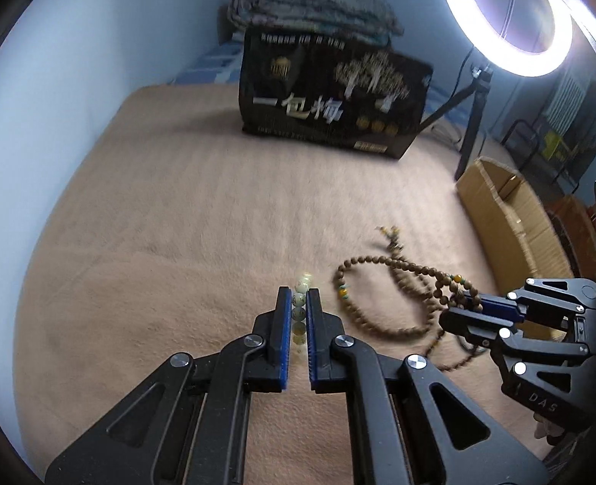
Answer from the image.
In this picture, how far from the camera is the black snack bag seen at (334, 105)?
The black snack bag seen at (334, 105) sits about 9.9 in away.

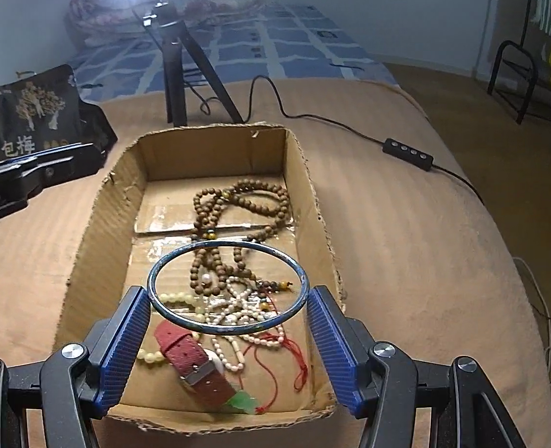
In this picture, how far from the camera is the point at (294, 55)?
The point at (294, 55) sits about 25.6 in away.

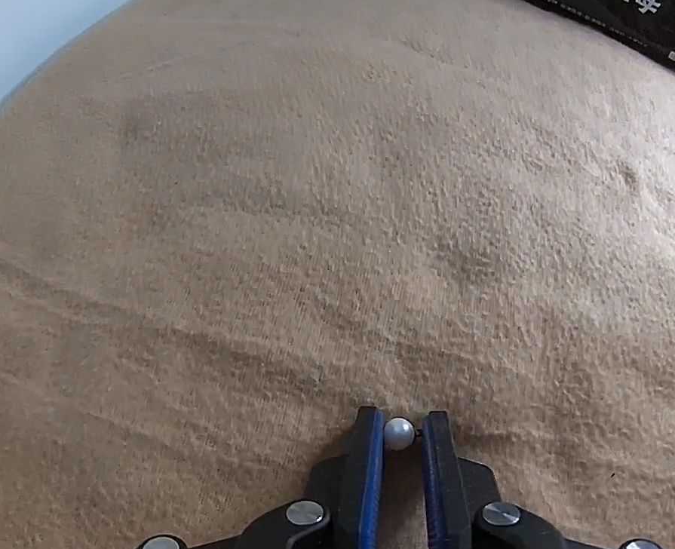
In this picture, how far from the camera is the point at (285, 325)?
The point at (285, 325) sits about 5.3 in away.

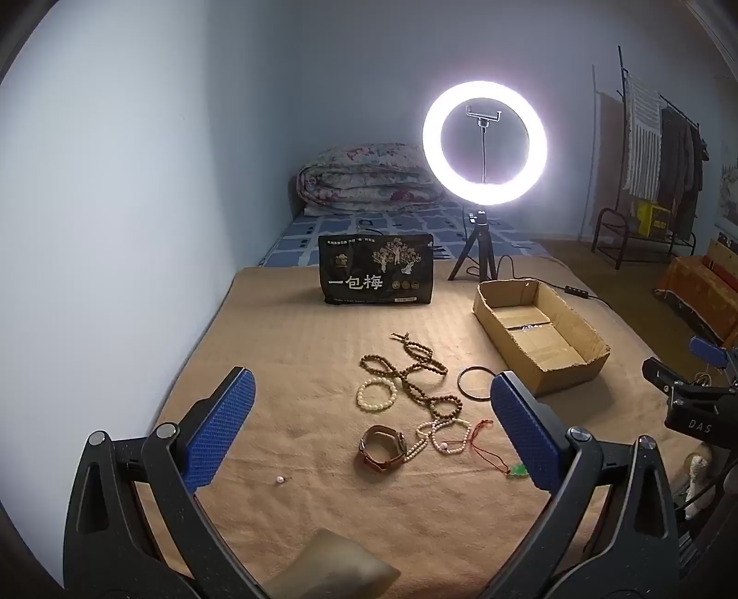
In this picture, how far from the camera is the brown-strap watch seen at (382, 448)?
The brown-strap watch seen at (382, 448) sits about 12.5 in away.

